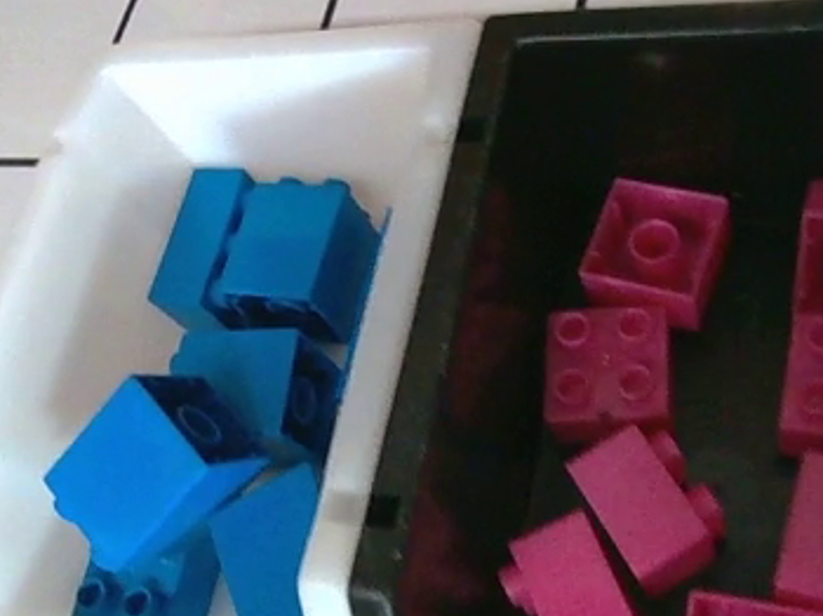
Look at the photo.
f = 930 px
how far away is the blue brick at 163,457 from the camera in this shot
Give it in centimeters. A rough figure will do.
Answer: It's about 22 centimeters away.
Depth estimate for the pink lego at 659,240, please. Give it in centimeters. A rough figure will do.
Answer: It's 25 centimeters away.
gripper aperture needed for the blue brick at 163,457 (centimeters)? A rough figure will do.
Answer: Best guess: 5 centimeters.
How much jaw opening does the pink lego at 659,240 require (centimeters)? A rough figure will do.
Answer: Maybe 3 centimeters.
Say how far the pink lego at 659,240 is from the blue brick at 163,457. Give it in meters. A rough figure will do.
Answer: Straight line: 0.14 meters.
